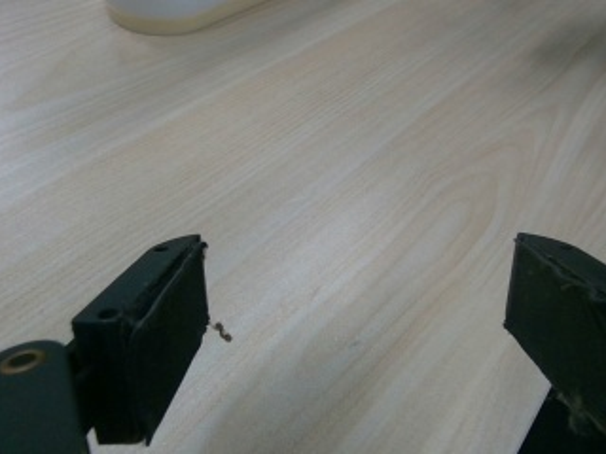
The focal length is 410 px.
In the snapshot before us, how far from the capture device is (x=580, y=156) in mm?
211

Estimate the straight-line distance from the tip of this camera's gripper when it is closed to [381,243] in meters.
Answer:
0.054

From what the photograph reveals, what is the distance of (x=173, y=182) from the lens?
0.572 feet

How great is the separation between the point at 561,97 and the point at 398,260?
0.173 meters

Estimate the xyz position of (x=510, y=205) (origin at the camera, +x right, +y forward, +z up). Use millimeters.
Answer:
(96, 184, 10)

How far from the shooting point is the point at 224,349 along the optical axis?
13.4 centimetres

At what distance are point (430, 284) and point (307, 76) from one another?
136mm

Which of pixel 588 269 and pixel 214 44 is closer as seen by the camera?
pixel 588 269

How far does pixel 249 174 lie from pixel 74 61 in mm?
119

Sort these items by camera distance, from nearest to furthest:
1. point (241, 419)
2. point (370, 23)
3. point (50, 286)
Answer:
1. point (241, 419)
2. point (50, 286)
3. point (370, 23)

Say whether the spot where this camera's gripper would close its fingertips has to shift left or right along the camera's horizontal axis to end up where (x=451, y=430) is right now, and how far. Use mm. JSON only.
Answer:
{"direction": "right", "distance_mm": 30}

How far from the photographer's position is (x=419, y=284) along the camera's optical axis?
155 millimetres

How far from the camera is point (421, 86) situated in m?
0.234

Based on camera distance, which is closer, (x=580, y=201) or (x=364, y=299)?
(x=364, y=299)

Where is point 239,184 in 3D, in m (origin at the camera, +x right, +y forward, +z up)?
(-0.027, 0.177, 0.018)

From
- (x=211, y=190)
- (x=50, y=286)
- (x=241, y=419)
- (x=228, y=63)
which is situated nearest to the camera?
(x=241, y=419)

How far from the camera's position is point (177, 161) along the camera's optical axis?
18.1cm

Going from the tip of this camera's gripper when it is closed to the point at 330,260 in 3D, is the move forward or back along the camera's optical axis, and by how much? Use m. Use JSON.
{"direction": "forward", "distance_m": 0.045}

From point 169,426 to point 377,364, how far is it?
0.066 metres

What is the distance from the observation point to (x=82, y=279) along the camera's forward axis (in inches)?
5.71

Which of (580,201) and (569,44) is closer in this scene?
(580,201)

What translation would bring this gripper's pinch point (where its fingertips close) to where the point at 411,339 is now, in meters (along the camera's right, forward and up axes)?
(0.022, 0.029, -0.032)

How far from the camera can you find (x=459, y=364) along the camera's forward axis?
0.451ft

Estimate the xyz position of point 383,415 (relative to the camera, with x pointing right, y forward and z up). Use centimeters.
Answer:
(2.5, 12.6, -5.8)

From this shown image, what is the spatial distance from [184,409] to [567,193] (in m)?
0.191

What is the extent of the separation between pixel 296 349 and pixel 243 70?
0.157m

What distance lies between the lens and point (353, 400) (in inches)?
5.03
